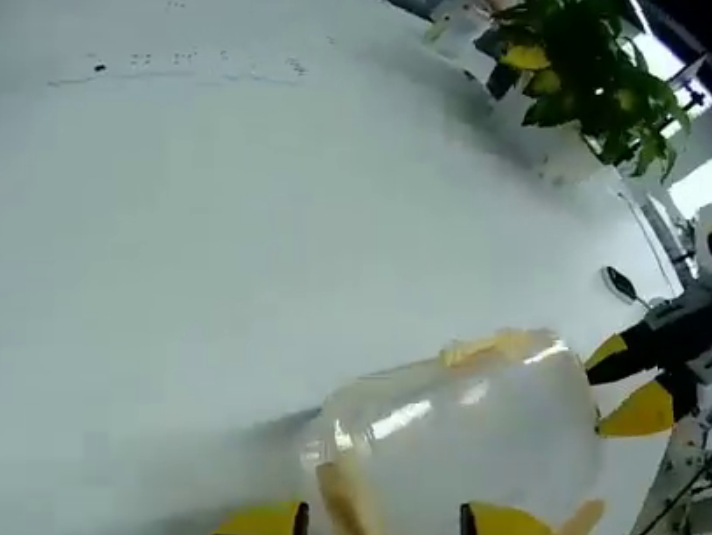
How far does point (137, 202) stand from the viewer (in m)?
0.204

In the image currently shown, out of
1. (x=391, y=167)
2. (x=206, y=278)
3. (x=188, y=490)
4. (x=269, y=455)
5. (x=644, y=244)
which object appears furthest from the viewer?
(x=644, y=244)

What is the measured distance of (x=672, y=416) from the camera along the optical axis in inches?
5.08

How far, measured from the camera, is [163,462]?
13.6 centimetres

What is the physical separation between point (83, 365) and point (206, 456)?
0.078m

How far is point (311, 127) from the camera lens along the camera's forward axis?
32.1 centimetres

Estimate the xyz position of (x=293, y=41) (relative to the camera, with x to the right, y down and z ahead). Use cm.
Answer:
(-8.7, -30.6, 42.5)

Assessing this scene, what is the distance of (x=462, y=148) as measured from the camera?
444 millimetres

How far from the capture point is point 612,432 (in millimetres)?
149

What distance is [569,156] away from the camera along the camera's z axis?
0.506 m

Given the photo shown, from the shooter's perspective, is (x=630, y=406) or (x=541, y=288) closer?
(x=630, y=406)

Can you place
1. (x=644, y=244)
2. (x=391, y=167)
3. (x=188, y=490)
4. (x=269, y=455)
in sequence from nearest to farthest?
(x=188, y=490)
(x=269, y=455)
(x=391, y=167)
(x=644, y=244)

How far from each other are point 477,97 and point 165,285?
2.111ft

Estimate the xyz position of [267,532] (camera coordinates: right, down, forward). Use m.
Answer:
(-0.024, 0.065, 0.074)

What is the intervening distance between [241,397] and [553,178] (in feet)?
1.916

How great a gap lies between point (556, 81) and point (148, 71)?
0.480 meters

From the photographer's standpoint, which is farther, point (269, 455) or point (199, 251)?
point (199, 251)

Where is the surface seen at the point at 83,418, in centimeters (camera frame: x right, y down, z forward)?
(-13.1, 6.2, 12.9)

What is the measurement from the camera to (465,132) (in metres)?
0.484

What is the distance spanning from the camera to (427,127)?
0.430m

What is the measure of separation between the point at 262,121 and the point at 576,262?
41.6 centimetres

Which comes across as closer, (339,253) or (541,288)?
(339,253)

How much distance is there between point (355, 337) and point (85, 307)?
15.9 cm
